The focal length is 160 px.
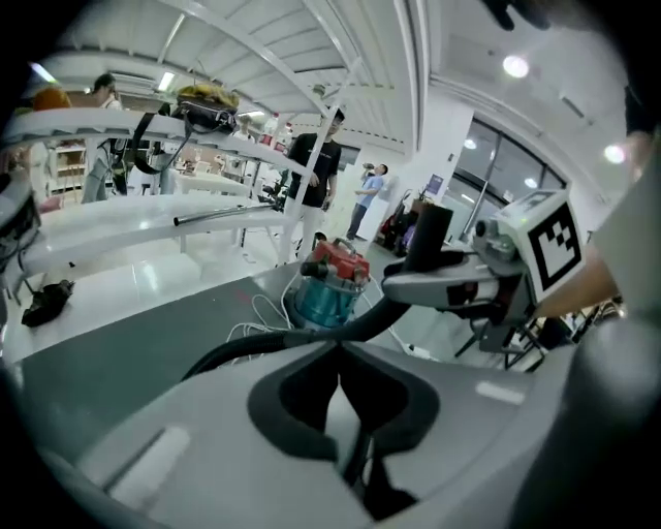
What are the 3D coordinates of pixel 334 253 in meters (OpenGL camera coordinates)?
(-0.006, 0.026, -0.603)

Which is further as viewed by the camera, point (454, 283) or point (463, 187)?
point (463, 187)

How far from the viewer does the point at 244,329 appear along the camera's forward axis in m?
0.591

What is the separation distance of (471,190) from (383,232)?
271.9 cm

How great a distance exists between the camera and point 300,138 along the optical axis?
1.189 m

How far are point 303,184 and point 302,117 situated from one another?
4.602 meters

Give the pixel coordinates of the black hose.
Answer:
(258,347)

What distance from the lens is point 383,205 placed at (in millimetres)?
3506

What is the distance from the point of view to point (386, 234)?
3764mm

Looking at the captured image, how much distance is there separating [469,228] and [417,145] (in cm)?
251.0

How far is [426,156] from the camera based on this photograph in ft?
10.546

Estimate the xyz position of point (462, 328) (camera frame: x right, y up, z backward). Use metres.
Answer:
(1.400, -0.752, -1.363)

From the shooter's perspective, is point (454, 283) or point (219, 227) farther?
point (219, 227)

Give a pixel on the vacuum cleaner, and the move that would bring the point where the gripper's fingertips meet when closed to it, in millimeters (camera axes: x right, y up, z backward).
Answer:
[328,285], offset (-35, -46, -494)

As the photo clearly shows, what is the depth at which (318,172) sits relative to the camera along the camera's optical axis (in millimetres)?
1354

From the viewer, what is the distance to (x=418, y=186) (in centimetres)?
342.1

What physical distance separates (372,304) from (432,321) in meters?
0.663

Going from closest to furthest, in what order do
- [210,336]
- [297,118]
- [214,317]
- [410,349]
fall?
[210,336]
[214,317]
[410,349]
[297,118]

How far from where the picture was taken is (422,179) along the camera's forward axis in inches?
132.00
